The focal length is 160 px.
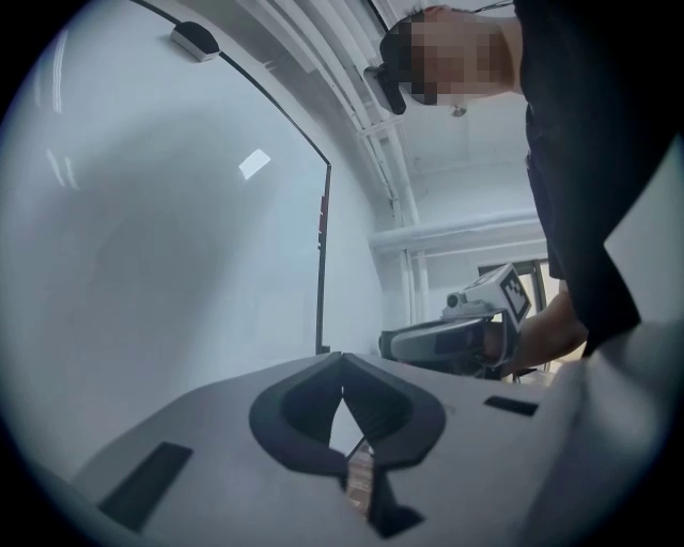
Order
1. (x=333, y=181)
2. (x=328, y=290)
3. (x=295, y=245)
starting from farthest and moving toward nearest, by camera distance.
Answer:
(x=333, y=181) → (x=328, y=290) → (x=295, y=245)

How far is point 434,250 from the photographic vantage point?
1840mm

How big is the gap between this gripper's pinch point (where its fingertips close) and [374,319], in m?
1.630

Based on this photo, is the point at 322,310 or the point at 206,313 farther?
the point at 322,310

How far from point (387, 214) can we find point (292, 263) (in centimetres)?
213.1

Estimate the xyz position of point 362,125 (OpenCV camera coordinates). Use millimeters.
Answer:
(185, -1336, 1151)

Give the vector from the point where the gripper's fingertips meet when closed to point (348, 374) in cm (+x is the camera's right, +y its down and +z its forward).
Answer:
(-0.4, 1.3, -1.5)

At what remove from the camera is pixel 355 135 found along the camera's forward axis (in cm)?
170.3

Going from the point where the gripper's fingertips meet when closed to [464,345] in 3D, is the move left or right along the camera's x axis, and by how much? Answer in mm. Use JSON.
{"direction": "right", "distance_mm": 105}

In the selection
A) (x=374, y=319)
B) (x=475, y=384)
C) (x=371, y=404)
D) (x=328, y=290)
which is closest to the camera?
(x=475, y=384)

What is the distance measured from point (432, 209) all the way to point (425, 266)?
0.760 meters

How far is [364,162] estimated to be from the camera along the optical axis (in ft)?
6.446

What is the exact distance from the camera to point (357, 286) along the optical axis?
1.362m

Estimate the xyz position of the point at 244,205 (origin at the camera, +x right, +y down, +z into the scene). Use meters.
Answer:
(-0.161, -0.111, 0.231)

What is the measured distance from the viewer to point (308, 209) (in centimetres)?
38.1

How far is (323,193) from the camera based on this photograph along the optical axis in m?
0.452

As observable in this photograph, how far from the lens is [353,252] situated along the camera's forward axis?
4.455ft

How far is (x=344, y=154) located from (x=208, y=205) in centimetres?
177.3

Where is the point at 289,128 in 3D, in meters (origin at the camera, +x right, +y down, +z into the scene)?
(-0.143, -0.388, 0.335)

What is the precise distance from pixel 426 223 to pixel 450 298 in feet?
5.195

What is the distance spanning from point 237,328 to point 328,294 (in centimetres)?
76.7

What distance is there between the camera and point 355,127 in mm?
1179

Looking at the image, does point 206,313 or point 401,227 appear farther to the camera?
point 401,227

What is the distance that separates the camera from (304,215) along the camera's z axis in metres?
0.365

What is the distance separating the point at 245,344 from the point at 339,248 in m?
1.000

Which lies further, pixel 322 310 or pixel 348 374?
pixel 322 310

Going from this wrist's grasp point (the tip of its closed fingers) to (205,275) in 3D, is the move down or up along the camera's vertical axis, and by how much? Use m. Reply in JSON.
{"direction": "up", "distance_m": 0.051}
